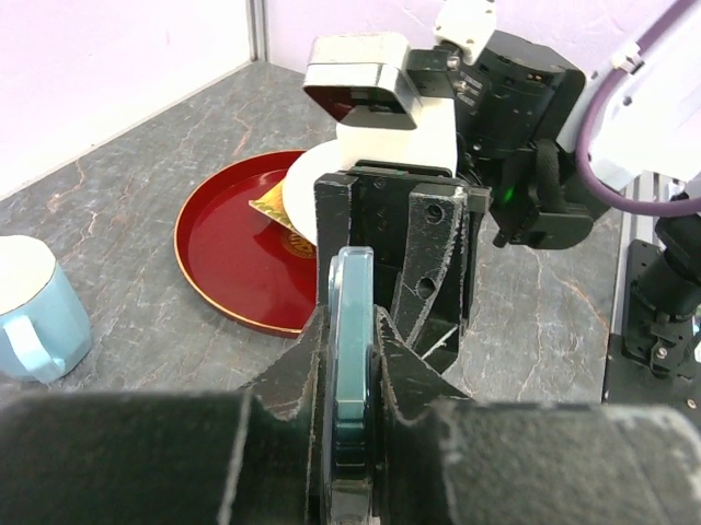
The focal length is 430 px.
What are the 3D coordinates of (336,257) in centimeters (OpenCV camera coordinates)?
(-0.6, -0.2, 13.3)

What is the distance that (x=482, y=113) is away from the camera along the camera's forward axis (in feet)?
0.75

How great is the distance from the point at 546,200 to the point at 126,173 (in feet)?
1.74

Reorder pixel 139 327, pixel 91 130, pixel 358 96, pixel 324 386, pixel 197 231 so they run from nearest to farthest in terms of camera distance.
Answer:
1. pixel 324 386
2. pixel 358 96
3. pixel 139 327
4. pixel 197 231
5. pixel 91 130

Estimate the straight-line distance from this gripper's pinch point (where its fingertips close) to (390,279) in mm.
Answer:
76

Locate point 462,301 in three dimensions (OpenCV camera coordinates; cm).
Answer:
(5.4, 1.9, 22.1)

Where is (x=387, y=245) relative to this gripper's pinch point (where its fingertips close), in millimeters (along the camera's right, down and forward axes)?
(17, -28, 64)

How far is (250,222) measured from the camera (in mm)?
528

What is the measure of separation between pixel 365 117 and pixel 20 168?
22.46 inches

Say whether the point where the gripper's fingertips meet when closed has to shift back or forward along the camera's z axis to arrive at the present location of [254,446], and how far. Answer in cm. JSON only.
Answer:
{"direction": "back", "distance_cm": 10.5}

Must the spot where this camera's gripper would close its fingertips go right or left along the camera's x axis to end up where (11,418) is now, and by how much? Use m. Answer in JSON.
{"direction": "left", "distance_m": 0.025}

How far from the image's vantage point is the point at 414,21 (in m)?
0.71

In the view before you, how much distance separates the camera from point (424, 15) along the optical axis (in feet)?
2.29

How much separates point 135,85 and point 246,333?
47.9 centimetres

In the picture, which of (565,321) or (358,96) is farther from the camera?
(565,321)

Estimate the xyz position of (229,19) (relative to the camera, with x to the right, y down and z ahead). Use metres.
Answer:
(-0.234, -0.451, 0.782)

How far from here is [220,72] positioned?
809 mm

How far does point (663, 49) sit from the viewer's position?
0.778 feet

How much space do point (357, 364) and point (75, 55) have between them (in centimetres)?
66.6

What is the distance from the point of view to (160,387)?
1.241 ft

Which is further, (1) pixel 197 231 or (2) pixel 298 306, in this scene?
(1) pixel 197 231

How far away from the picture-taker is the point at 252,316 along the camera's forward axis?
432 mm

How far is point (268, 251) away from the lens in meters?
0.50

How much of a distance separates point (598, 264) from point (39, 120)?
0.74m

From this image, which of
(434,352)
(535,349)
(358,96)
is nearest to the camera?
(358,96)

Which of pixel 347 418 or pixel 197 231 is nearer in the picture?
pixel 347 418

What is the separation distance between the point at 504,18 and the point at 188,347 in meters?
0.65
